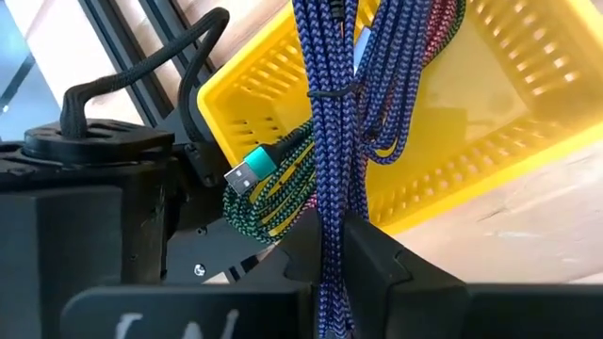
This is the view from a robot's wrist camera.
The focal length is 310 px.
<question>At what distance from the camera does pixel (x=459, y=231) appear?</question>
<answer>19.2 centimetres</answer>
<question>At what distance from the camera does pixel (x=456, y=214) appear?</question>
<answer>19.1 centimetres</answer>
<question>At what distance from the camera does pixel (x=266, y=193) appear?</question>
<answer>14.7 centimetres</answer>
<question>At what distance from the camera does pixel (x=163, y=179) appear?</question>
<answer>15.2 centimetres</answer>
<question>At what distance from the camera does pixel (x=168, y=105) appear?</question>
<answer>26.1 centimetres</answer>
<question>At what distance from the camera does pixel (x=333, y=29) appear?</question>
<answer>9.2 centimetres</answer>
